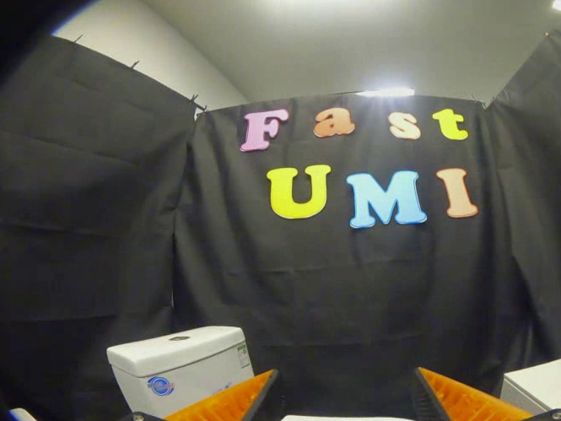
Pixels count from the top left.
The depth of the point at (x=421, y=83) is 2.75 meters.
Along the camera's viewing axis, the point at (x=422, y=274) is 1.00 meters out.
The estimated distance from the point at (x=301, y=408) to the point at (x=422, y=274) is 0.88 meters.
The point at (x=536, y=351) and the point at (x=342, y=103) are 1.84 meters apart.
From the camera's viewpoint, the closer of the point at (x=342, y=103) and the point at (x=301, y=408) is the point at (x=301, y=408).
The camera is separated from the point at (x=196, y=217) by 1.40 meters.
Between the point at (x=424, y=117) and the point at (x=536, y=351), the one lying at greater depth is the point at (x=424, y=117).
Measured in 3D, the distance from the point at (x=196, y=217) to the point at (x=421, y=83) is 3.07 meters.
